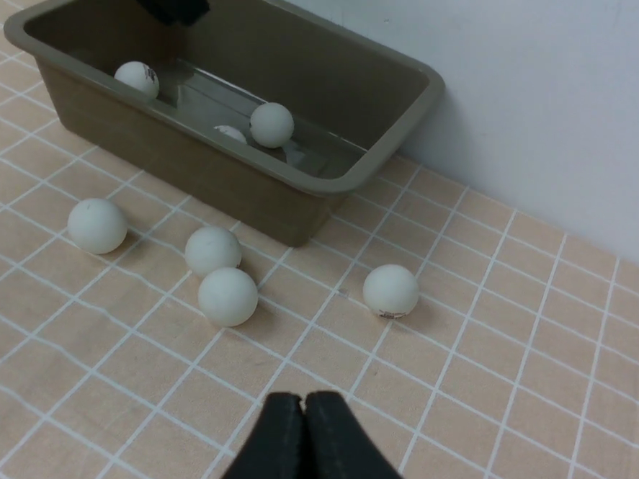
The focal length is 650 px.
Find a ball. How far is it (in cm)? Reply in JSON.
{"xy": [97, 224], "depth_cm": 44.8}
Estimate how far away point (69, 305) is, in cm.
43.5
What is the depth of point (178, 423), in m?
0.390
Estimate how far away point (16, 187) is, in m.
0.503
